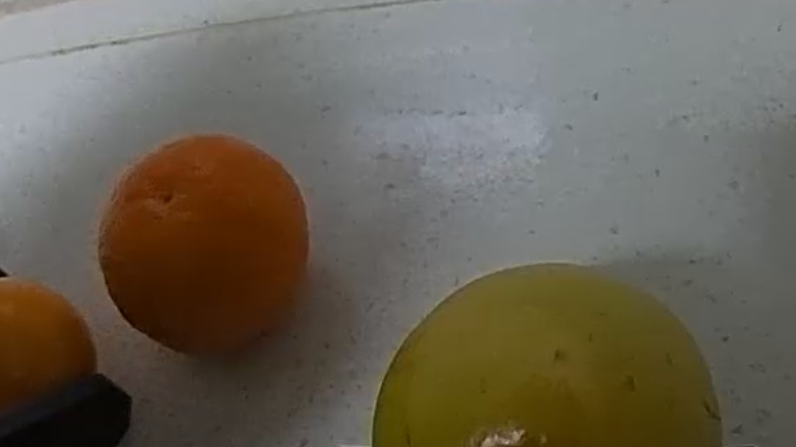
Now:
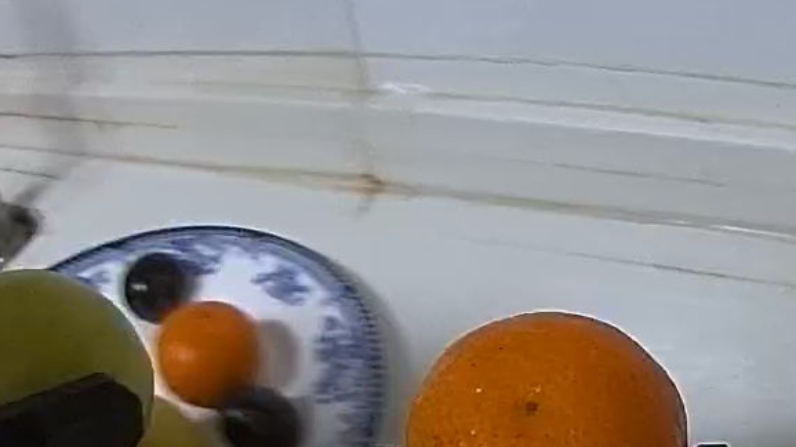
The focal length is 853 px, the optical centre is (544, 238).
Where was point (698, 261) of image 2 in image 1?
[103, 30]
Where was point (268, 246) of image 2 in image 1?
out of view
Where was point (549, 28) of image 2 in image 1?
out of view
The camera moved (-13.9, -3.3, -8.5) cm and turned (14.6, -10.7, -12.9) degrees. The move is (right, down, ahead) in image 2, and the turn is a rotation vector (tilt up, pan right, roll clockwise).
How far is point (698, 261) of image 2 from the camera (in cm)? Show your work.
Match in image 1: (103, 30)
Lens distortion: too large to triangulate
Depth by eye ≈ 34.0 cm
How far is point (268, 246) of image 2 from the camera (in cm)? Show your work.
Match in image 1: out of view, so can't triangulate
Depth by eye ≈ 35.1 cm
